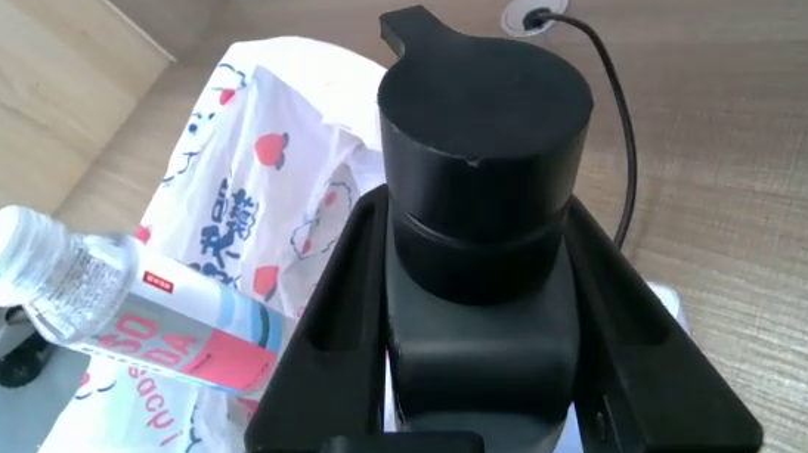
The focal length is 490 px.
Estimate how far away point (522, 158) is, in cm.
6.3
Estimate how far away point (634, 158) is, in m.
0.293
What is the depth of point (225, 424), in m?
0.336
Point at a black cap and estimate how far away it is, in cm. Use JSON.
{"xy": [485, 101], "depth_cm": 7.1}
